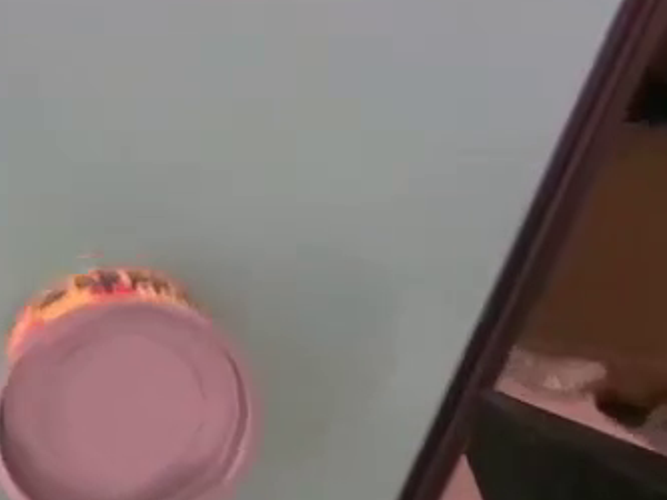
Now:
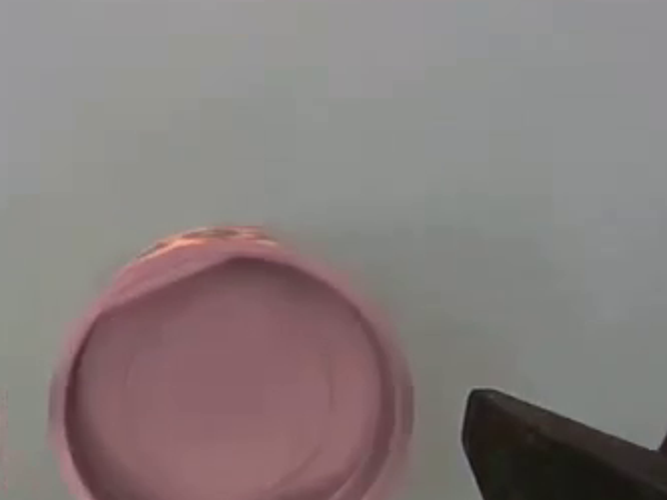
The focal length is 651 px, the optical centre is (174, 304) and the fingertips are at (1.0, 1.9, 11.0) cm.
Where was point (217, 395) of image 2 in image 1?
[114, 407]
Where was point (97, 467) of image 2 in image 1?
[22, 467]
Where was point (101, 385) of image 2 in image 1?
[21, 409]
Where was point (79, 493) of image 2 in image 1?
[10, 488]
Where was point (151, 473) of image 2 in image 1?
[66, 468]
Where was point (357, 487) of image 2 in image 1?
[224, 461]
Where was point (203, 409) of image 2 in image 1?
[103, 418]
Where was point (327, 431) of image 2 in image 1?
[199, 423]
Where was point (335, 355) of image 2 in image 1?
[202, 369]
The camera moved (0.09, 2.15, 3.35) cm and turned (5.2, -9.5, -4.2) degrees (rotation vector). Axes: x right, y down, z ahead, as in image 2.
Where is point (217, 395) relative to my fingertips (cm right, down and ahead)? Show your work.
In image 1: (114, 407)
Lens distortion: small
Without the rotation = (114, 407) rotated by (-5.2, 9.5, 4.2) degrees = (212, 468)
Parallax in y = 468 - 395 = 73 px
Pixels from centre = 468 - 304 = 164 px
Depth = (focal length * move down - pixels from centre * move ahead) / parallax = (651 * 2.15 - 164 * 3.35) / 73 = (1399.65 - 549.4) / 73 = 850.25 / 73 = 11.6 cm
Right of the camera = (x - centre x) * depth / focal length = (217 - 174) * 11.6 / 651 = 0.8 cm
Down from the camera = (y - centre y) * depth / focal length = (395 - 304) * 11.6 / 651 = 1.6 cm
From the fingertips = (right, down, depth) - fingertips = (0.8, 1.6, 11.6) - (1.0, 1.9, 11.0) = (-0.2, -0.3, 0.6) cm
Between the fingers? maybe
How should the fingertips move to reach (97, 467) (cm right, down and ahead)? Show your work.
In image 1: (22, 467)
Lens distortion: small
Without the rotation = (22, 467) rotated by (-5.2, 9.5, 4.2) degrees = (116, 519)
Parallax in y = 519 - 467 = 52 px
Pixels from centre = 519 - 304 = 215 px
Depth = (focal length * move down - pixels from centre * move ahead) / parallax = (651 * 2.15 - 215 * 3.35) / 52 = (1399.65 - 720.25) / 52 = 679.4 / 52 = 13.1 cm
Right of the camera = (x - centre x) * depth / focal length = (97 - 174) * 13.1 / 651 = -1.5 cm
Down from the camera = (y - centre y) * depth / focal length = (467 - 304) * 13.1 / 651 = 3.3 cm
From the fingertips = (right, down, depth) - fingertips = (-1.5, 3.3, 13.1) - (1.0, 1.9, 11.0) = (-2.5, 1.4, 2.1) cm
Between the fingers? no
